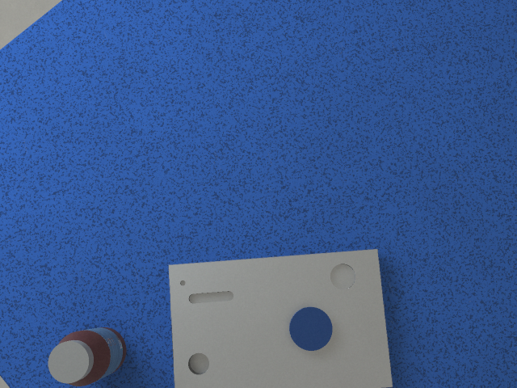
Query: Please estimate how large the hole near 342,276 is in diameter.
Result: approx. 0.022m
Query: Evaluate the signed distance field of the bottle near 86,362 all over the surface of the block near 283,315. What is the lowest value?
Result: approx. 0.044m
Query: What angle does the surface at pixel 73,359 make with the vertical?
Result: approx. 90°
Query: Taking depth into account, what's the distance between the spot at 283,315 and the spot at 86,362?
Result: approx. 0.170m
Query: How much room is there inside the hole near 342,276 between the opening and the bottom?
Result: approx. 0.004m
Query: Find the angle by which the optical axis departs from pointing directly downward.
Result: approx. 10°
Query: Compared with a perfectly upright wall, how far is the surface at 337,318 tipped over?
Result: approx. 90°
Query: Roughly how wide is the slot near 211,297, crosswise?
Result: approx. 0.008m
